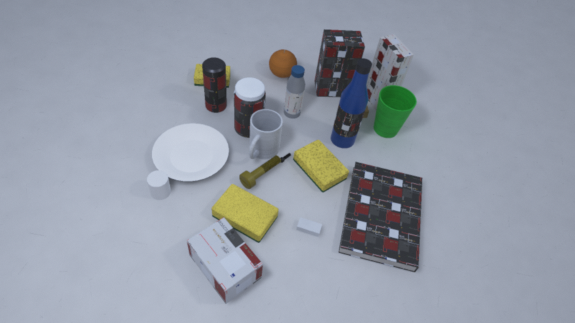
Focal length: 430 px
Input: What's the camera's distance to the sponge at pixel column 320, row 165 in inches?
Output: 37.1 inches
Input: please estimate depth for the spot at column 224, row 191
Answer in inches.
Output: 34.5 inches
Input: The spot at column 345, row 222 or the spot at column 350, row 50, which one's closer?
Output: The spot at column 345, row 222
